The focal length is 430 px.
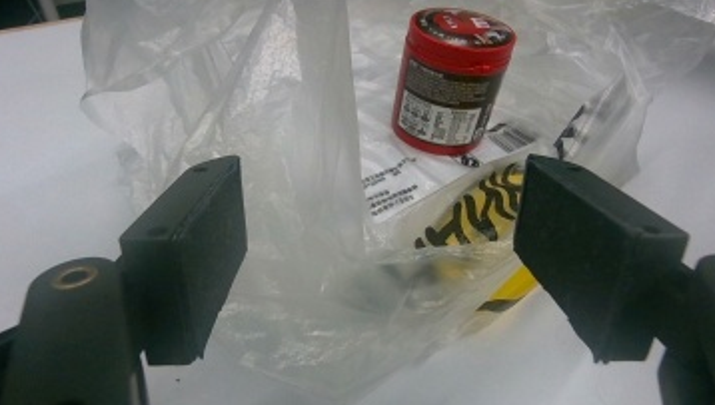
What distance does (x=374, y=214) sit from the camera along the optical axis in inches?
9.49

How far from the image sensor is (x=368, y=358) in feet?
0.57

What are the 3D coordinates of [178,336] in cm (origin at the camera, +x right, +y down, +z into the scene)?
(-3.2, 2.4, 7.7)

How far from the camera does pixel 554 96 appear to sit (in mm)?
312

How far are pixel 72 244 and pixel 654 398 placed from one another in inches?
10.70

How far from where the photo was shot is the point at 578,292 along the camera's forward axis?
0.293ft

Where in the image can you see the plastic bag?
[320, 158]

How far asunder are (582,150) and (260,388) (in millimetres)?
193

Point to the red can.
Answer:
(450,78)

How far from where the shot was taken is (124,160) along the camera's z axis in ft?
0.82

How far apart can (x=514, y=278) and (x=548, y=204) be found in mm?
104

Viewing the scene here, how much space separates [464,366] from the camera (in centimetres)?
18.4

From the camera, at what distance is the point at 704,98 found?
1.327 ft

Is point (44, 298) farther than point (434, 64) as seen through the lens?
No

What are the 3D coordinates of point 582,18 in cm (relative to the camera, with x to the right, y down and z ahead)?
(14.9, -12.2, 28.6)

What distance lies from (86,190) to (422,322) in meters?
0.20

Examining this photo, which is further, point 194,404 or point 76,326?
point 194,404

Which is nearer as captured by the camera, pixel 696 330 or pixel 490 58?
pixel 696 330

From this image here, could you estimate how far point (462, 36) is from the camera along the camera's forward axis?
24.4 cm
